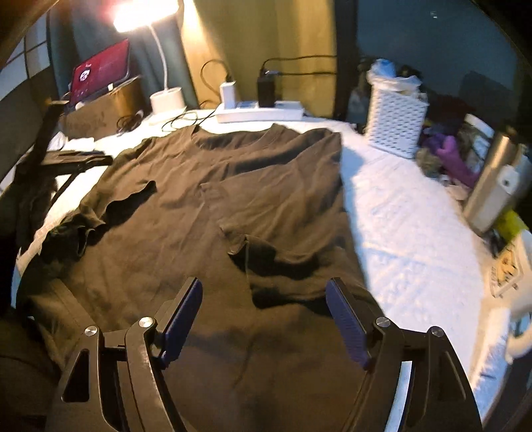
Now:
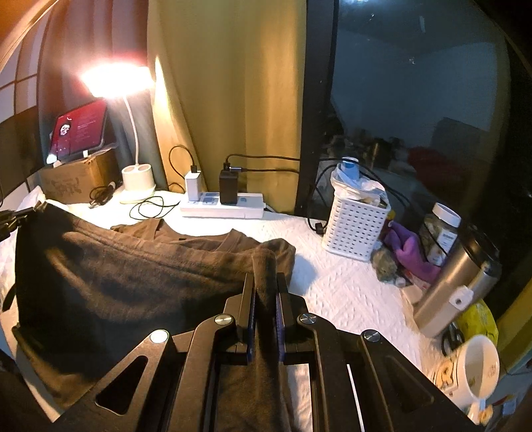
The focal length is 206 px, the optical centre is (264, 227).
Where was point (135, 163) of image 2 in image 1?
[164, 88]
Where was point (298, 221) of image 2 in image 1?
[338, 123]
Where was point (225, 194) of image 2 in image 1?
[263, 98]
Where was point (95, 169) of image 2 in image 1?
[122, 99]
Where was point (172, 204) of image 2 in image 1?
[206, 116]
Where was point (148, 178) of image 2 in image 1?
[178, 99]
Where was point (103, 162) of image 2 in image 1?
[129, 93]
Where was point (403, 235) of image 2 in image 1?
[441, 138]
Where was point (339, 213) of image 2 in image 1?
[380, 104]
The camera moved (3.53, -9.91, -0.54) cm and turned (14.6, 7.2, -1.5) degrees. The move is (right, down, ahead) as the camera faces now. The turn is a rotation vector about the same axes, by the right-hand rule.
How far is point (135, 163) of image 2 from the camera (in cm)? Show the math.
Same point in image 1: (164, 88)
Lens distortion: too large to triangulate
Depth by eye ≈ 46.6 cm
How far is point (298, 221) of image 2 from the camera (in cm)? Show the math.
Same point in image 1: (338, 123)
Lens distortion: too large to triangulate
Depth by eye ≈ 44.1 cm
